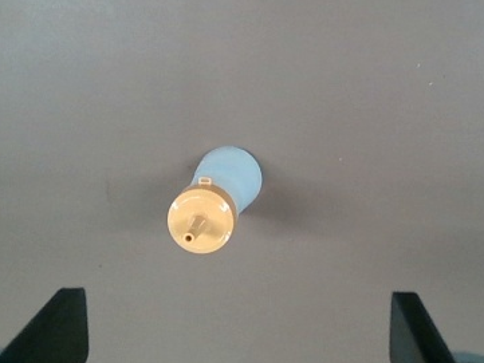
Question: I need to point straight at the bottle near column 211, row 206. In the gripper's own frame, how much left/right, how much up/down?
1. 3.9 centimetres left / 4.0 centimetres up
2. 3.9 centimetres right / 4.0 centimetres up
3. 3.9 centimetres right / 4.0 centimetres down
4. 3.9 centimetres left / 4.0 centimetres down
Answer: 4

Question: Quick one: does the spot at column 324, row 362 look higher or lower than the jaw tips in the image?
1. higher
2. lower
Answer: 2

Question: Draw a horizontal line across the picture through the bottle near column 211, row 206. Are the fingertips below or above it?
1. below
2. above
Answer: 1

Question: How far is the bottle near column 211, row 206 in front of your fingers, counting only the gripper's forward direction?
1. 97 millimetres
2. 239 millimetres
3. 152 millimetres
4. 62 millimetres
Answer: 2

